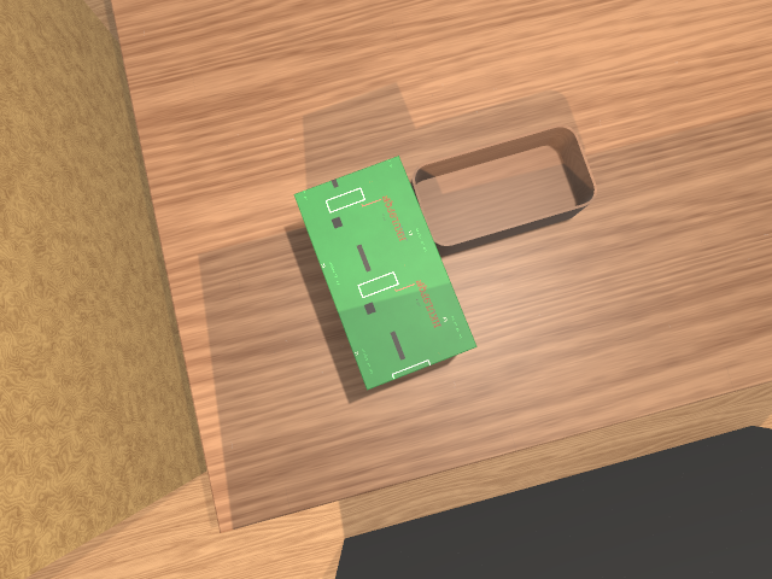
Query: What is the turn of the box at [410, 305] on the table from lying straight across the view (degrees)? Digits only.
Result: 69
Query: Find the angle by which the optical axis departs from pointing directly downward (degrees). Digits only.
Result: 8
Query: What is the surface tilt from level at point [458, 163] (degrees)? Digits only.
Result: 89
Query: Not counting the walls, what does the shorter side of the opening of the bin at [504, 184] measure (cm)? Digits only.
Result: 8.9
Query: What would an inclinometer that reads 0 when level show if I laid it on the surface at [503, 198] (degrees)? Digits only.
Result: 0
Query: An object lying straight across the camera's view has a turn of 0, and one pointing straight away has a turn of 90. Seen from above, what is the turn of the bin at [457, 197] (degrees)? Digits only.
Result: 17
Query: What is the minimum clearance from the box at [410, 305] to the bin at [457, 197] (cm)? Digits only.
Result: 0.6
